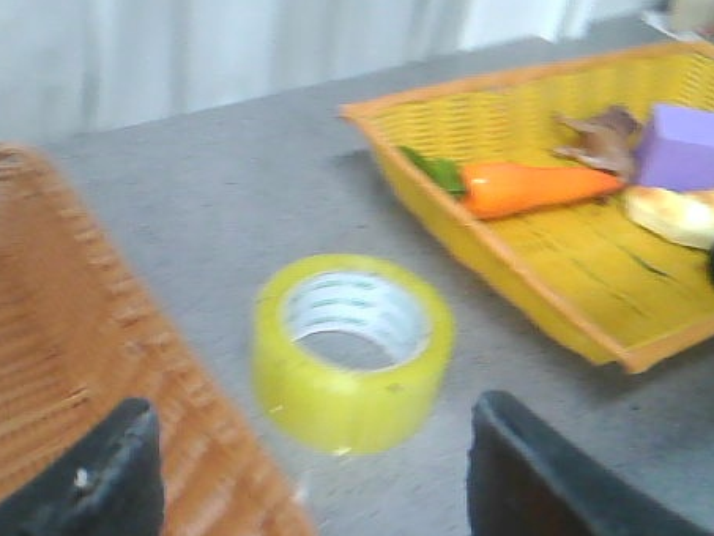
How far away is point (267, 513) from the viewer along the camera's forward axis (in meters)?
0.308

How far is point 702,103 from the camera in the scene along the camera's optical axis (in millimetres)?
717

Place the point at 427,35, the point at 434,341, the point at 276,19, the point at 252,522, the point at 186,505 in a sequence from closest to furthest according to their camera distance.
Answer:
the point at 252,522 < the point at 186,505 < the point at 434,341 < the point at 276,19 < the point at 427,35

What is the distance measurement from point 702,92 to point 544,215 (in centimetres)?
23.3

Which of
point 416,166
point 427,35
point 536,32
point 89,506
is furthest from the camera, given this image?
point 536,32

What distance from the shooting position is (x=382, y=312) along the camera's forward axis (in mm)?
472

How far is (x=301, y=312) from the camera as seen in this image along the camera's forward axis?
464 millimetres

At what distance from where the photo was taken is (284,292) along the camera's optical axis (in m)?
0.438

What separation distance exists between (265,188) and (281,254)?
78mm

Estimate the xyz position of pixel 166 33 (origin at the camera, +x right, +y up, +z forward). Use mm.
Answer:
(-148, 182, 598)

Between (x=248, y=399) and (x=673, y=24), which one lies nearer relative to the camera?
(x=248, y=399)

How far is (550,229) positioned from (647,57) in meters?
0.224

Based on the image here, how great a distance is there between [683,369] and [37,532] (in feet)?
1.621

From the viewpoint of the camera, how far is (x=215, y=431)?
0.332m

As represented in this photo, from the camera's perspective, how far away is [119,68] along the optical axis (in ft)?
1.928

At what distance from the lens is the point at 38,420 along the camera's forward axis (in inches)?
14.99

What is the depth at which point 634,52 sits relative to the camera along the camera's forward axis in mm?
699

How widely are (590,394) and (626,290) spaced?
0.339ft

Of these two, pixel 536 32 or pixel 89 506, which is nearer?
pixel 89 506

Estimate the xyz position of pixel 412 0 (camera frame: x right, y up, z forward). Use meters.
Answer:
(0.053, 0.259, 0.760)

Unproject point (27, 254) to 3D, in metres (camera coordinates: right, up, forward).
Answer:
(-0.192, 0.008, 0.445)

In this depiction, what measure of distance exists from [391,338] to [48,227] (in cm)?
21.1

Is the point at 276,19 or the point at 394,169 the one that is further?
the point at 276,19
